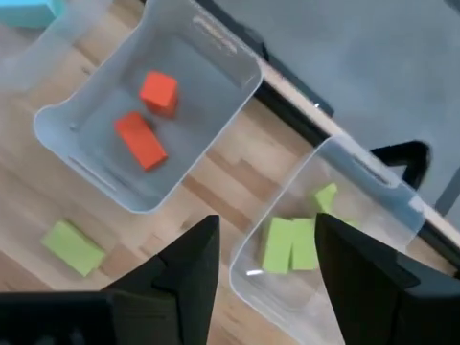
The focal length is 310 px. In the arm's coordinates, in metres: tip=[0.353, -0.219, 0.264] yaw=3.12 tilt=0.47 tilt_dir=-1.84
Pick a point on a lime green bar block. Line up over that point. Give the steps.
Lime green bar block: pixel (65, 241)
Going straight down, the gripper lands at: (223, 210)
Gap right in the picture ≈ -0.175 m
Gap up in the picture ≈ -0.035 m
Picture right, in the arm's axes = (cos(yaw), sin(yaw)) = (cos(3.12), sin(3.12)) = (-1.000, 0.022)
Picture up, in the arm's axes = (-sin(yaw), cos(yaw)) = (-0.022, -1.000)
Move = gap right × picture right + gap up × picture up = -0.175 × (-1.000, 0.022) + (-0.035) × (-0.022, -1.000) = (0.176, 0.031) m
Goal = tip + move = (0.353, -0.219) + (0.176, 0.031) = (0.529, -0.188) m
Length of the move = √(0.176² + 0.031²) = 0.179 m
Lined up to begin with (within 0.02 m)? 0.179 ≥ 0.02, so no
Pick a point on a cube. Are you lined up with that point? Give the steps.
Cube: pixel (16, 15)
Going straight down, the gripper lands at: (223, 210)
Gap right in the picture ≈ -0.233 m
Gap up in the picture ≈ 0.210 m
Picture right, in the arm's axes = (cos(yaw), sin(yaw)) = (cos(3.12), sin(3.12)) = (-1.000, 0.022)
Picture up, in the arm's axes = (-sin(yaw), cos(yaw)) = (-0.022, -1.000)
Move = gap right × picture right + gap up × picture up = -0.233 × (-1.000, 0.022) + 0.210 × (-0.022, -1.000) = (0.228, -0.215) m
Goal = tip + move = (0.353, -0.219) + (0.228, -0.215) = (0.581, -0.434) m
Length of the move = √(0.228² + (-0.215)²) = 0.313 m
Lined up (within 0.02 m)? 0.313 ≥ 0.02, so no
